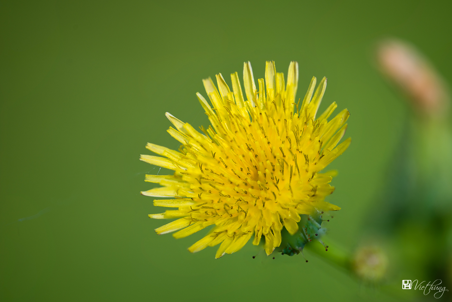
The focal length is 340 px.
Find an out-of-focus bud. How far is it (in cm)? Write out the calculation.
Location: (413, 76)
Edge pixels: (382, 42), (445, 111)
Size in pixels = √((445 − 382)² + (111 − 42)²) = 93 px
Physical size ≈ 1.3 cm
Distance = focal length × physical size / size in pixels = 340 × 1.3 / 93 = 4.8 cm
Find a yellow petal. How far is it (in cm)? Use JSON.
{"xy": [249, 83], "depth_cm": 3.2}
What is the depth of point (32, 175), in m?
0.059
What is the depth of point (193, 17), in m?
0.066
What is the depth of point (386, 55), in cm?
4.9
